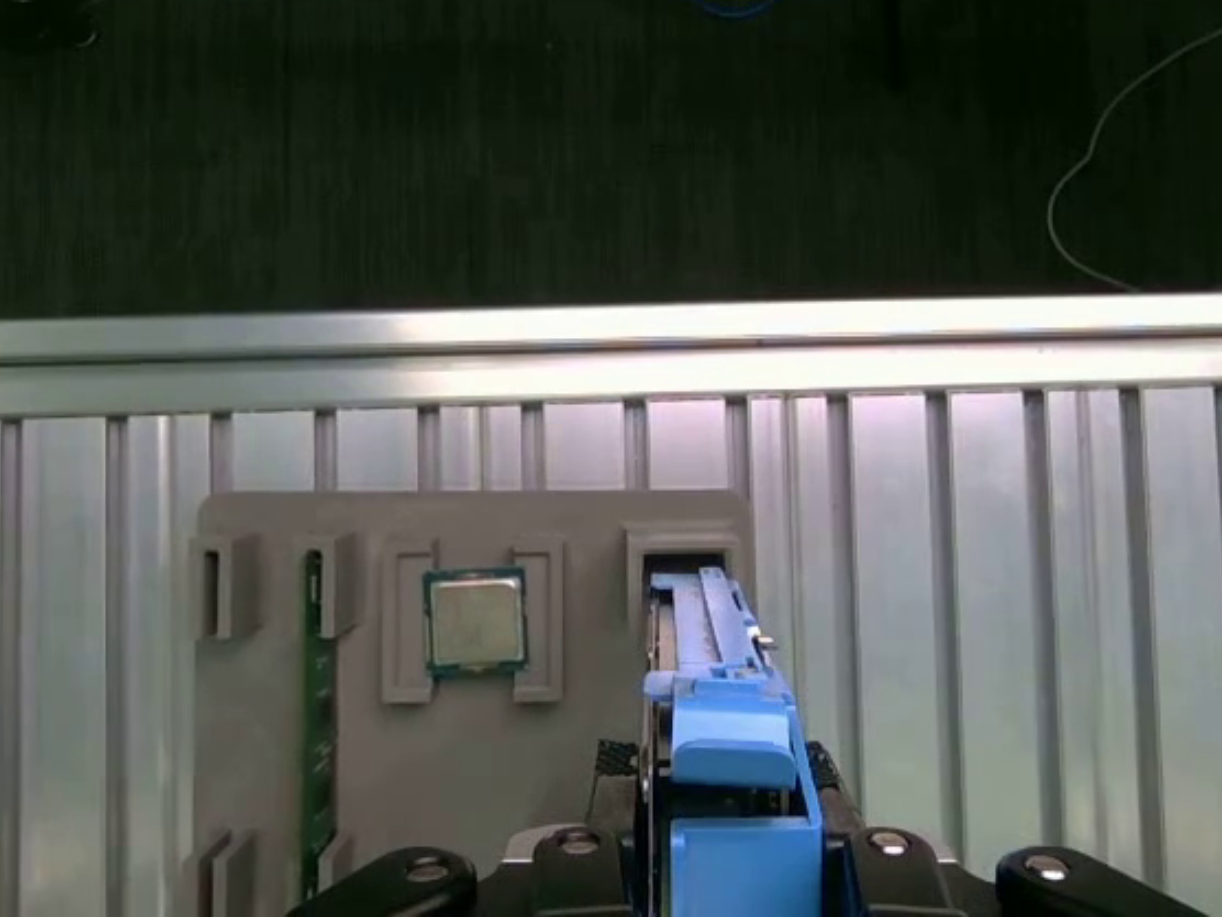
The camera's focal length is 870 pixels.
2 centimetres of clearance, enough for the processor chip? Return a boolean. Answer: false
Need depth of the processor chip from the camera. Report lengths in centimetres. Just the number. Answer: 31.0
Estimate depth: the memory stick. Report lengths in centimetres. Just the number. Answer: 30.1
